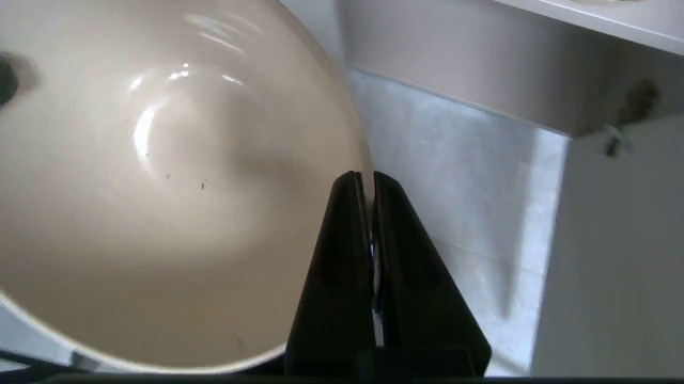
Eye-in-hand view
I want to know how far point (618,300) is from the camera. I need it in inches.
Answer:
16.0 inches
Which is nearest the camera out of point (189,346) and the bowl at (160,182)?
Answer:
Point (189,346)
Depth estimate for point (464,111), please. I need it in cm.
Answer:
69.1 centimeters
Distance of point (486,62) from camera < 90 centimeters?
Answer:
Yep
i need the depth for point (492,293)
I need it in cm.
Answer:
69.0 centimeters
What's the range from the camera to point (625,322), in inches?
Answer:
15.3 inches
